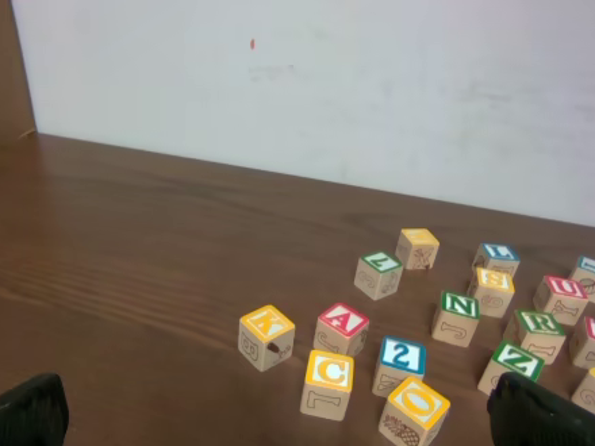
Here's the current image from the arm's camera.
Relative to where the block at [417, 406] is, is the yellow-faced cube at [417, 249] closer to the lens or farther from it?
farther
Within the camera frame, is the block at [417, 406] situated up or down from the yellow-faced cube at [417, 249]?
down
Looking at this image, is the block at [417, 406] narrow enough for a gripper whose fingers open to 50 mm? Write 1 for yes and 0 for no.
1
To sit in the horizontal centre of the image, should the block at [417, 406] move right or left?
left
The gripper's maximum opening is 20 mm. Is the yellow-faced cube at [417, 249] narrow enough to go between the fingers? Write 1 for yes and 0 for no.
0
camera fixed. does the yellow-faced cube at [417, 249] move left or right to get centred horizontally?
left
